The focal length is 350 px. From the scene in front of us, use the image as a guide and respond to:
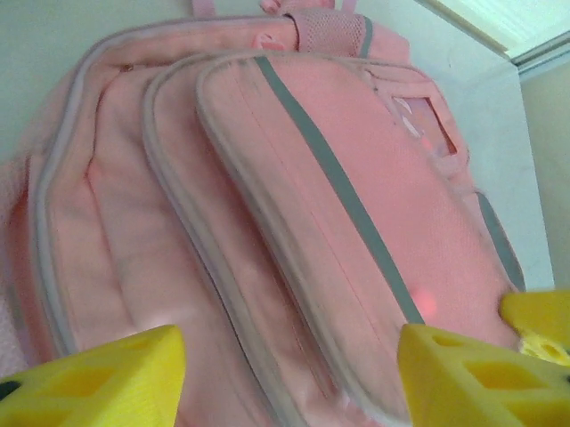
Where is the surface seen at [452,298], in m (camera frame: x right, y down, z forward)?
(0.091, 0.046, 0.189)

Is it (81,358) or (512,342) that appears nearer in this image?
(81,358)

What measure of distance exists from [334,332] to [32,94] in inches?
9.13

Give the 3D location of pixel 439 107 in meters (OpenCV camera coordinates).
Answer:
(0.165, -0.113, 0.372)

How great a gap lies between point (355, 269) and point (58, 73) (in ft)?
0.749

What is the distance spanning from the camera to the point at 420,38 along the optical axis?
0.492 m

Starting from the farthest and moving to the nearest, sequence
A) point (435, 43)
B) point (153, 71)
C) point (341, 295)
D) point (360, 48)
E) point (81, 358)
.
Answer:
point (435, 43)
point (360, 48)
point (153, 71)
point (341, 295)
point (81, 358)

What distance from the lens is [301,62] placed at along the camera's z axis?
22.5 centimetres

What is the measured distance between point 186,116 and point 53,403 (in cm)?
14.3

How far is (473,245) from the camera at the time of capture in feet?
0.697

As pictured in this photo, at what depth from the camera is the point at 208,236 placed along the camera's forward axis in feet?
0.487

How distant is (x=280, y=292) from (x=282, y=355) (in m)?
0.024

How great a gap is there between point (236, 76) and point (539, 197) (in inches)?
27.58

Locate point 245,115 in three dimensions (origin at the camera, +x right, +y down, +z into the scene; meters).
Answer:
(-0.020, -0.049, 0.176)

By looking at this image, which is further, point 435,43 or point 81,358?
point 435,43

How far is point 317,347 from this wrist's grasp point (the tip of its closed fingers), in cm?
4.8

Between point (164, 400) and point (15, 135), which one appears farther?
point (15, 135)

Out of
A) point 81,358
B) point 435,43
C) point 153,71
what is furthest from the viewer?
point 435,43

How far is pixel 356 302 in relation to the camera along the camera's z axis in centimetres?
14.7

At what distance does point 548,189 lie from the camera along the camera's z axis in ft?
2.148

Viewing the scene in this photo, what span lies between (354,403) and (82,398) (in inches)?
4.12

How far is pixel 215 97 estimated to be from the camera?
0.569ft

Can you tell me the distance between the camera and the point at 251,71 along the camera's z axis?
7.75 inches

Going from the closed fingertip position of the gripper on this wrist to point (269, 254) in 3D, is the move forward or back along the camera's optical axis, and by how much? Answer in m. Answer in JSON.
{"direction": "forward", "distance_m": 0.054}

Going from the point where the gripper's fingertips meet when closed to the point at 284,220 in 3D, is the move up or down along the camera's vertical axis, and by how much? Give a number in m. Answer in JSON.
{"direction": "up", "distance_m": 0.032}

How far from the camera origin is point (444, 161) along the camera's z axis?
34.4cm

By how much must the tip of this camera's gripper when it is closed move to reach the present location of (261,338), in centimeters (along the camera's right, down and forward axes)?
(-1.1, 1.4, 4.2)
